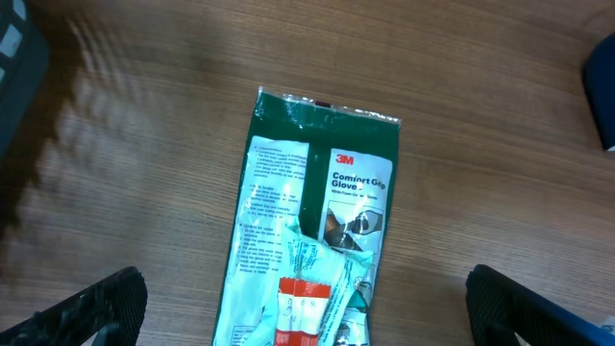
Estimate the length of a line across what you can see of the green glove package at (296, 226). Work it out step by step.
Actual span ≈ 12.5 cm
Edges: (235, 216), (381, 241)
Span in the image = sqrt((381 - 235)^2 + (241 - 216)^2) = 148 px
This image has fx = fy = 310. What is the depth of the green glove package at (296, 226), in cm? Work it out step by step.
Depth = focal length * actual span / span in the image = 310 * 12.5 / 148 = 26.2 cm
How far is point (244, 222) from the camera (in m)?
0.257
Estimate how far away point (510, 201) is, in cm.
30.9
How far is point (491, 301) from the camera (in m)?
0.082
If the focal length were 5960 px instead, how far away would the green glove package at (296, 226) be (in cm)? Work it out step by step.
Depth = focal length * actual span / span in the image = 5960 * 12.5 / 148 = 503.4 cm
